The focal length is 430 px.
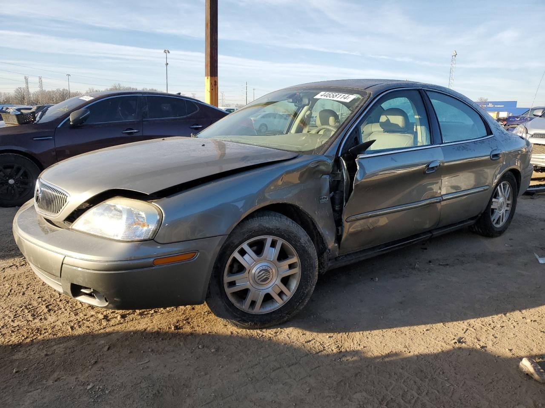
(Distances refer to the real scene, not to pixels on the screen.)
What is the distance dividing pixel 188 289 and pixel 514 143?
3919 millimetres

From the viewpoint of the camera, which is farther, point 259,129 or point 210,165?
point 259,129

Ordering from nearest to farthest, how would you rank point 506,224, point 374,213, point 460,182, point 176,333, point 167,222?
point 167,222
point 176,333
point 374,213
point 460,182
point 506,224

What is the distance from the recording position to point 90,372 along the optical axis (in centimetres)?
225

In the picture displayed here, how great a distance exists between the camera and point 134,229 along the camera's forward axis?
2.23m

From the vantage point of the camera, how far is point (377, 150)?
3201mm

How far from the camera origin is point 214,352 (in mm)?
2467

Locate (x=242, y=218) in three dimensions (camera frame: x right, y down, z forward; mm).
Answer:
(-175, 84, 2480)

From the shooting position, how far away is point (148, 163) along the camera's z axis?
2.67m

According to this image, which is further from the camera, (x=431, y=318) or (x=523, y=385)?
(x=431, y=318)

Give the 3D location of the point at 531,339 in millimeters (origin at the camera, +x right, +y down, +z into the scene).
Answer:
(1630, 857, 2721)

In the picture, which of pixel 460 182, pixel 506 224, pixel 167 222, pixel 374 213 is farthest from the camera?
pixel 506 224

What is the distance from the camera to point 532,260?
4.10 m

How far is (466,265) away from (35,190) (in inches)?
141

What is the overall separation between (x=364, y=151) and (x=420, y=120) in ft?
2.94

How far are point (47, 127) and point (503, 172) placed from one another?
552cm

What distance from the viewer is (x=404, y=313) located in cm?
300

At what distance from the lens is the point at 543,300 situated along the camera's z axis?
3275 millimetres

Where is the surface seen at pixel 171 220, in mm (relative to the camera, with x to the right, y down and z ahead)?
(-521, 87, 2234)

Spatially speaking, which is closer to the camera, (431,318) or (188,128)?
(431,318)

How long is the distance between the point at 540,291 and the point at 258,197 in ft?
8.18

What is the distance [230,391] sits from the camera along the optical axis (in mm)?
2156

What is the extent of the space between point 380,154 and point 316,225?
30.7 inches
